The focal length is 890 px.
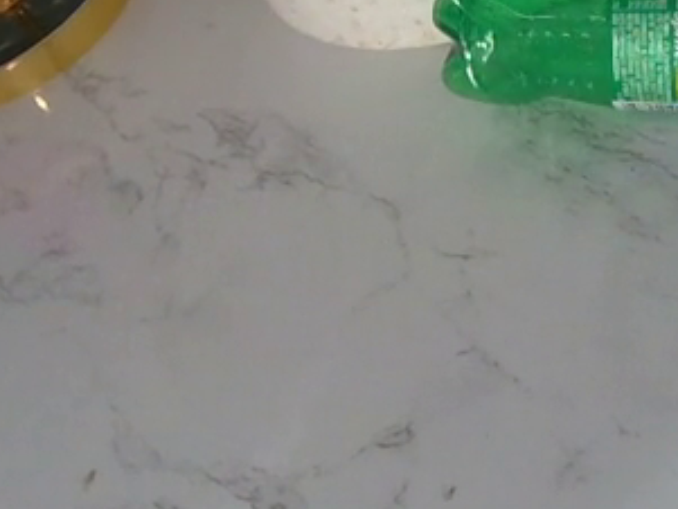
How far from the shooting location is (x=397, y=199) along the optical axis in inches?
13.78

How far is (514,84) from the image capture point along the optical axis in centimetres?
32.1

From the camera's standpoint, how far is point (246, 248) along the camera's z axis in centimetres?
36.6

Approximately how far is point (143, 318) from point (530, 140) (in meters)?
0.170

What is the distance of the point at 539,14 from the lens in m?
0.302

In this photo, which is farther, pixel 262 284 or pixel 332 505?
pixel 262 284

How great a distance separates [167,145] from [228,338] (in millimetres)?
123

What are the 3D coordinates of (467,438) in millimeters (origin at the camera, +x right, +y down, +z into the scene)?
(41, 58, 283)

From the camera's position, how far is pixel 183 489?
0.313m

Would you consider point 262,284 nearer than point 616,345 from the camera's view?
No

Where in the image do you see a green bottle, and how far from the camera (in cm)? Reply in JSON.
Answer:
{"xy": [654, 23], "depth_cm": 28.0}

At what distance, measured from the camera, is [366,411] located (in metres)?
0.303

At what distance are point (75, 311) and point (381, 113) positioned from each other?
154mm

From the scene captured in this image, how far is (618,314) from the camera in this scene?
28.7 centimetres

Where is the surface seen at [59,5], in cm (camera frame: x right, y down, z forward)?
(-15.6, -14.0, 49.7)

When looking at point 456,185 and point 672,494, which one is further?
point 456,185

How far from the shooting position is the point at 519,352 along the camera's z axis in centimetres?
29.3

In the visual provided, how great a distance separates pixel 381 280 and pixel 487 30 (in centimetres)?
9.9
